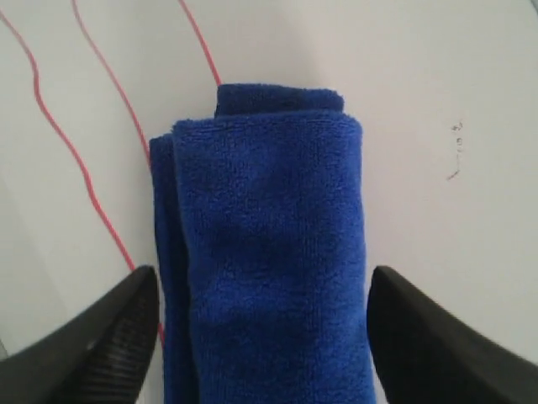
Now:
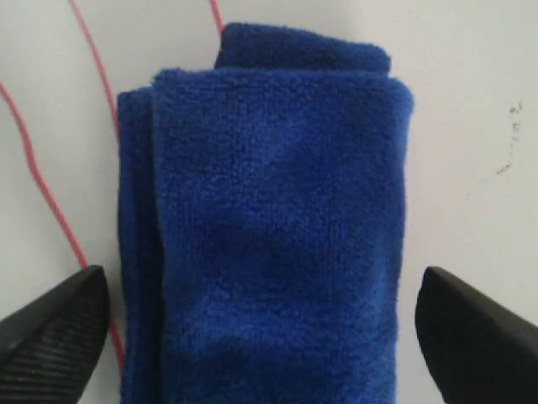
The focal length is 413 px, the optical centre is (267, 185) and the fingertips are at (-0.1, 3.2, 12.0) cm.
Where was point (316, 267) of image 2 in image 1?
[292, 251]
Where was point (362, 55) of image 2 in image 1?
[316, 98]
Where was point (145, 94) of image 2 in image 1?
[167, 139]
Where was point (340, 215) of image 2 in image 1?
[305, 213]
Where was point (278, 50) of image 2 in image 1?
[255, 100]
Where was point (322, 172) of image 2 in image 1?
[291, 183]
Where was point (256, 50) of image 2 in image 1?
[240, 102]
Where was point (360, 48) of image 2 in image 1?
[316, 92]
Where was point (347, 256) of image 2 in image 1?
[312, 242]
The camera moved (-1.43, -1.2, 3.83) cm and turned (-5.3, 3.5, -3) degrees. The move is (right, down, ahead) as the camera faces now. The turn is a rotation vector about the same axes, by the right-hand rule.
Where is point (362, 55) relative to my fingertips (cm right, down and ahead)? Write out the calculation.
Same point in image 1: (316, 98)
Lens distortion: small
Without the rotation = (316, 98) rotated by (5.3, -3.5, 3) degrees = (297, 60)
Parallax in x = 297 - 362 = -65 px
Pixels from centre = 297 - 267 = 30 px
Depth = (focal length * move right - pixels from centre * move ahead) / parallax = (413 * (-1.43) - 30 * 3.83) / (-65) = (-590.59 - 114.9) / (-65) = -705.49 / (-65) = 10.9 cm
Right of the camera = (x - centre x) * depth / focal length = (362 - 267) * 10.9 / 413 = 2.5 cm
Down from the camera = (y - centre y) * depth / focal length = (55 - 185) * 10.9 / 413 = -3.4 cm
From the fingertips = (right, down, depth) - fingertips = (2.5, -3.4, 10.9) - (-0.1, 3.2, 12.0) = (2.6, -6.6, -1.1) cm
Between the fingers? no
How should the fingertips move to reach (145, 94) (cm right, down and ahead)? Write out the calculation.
Same point in image 1: (167, 139)
Lens distortion: small
Without the rotation = (167, 139) rotated by (5.3, -3.5, 3) degrees = (142, 93)
Parallax in x = 142 - 145 = -3 px, too small to triangulate
Depth by eye ≈ 11.1 cm
Right of the camera = (x - centre x) * depth / focal length = (145 - 267) * 11.1 / 413 = -3.3 cm
Down from the camera = (y - centre y) * depth / focal length = (94 - 185) * 11.1 / 413 = -2.4 cm
From the fingertips = (right, down, depth) - fingertips = (-3.3, -2.4, 11.1) - (-0.1, 3.2, 12.0) = (-3.2, -5.6, -0.9) cm
Between the fingers? no
